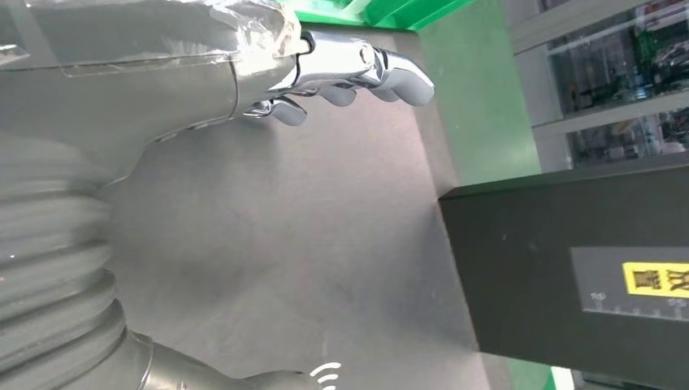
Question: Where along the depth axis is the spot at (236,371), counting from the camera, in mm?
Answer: The spot at (236,371) sits about 157 millimetres away.

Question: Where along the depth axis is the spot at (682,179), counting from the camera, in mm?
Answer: The spot at (682,179) sits about 190 millimetres away.

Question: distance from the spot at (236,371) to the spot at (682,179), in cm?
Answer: Best guess: 25.2 centimetres.

